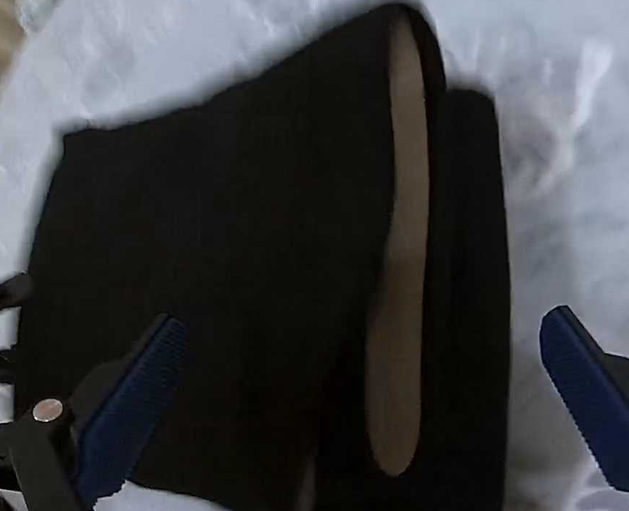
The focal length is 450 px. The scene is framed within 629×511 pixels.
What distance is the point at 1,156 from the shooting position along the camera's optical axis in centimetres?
61.8

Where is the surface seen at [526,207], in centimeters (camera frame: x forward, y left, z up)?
(15.5, -8.0, 1.6)

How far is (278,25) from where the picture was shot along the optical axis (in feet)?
0.894

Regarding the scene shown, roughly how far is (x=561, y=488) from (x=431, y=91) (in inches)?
6.15

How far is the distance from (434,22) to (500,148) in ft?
0.280

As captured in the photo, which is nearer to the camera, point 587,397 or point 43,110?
point 587,397

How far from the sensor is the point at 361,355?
0.471ft

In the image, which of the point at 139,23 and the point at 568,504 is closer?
the point at 568,504

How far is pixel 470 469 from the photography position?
132 mm

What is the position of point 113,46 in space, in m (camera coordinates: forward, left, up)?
(0.449, 0.245, 0.234)

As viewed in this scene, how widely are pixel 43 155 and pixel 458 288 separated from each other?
516mm

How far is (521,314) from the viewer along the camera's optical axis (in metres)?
0.147

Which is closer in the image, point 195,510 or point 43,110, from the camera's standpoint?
point 195,510

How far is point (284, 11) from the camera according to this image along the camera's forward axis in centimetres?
27.4

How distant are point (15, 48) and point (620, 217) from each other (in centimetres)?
207.0

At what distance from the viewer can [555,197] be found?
149 mm

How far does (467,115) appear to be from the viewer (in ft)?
0.543

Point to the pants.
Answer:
[234,279]
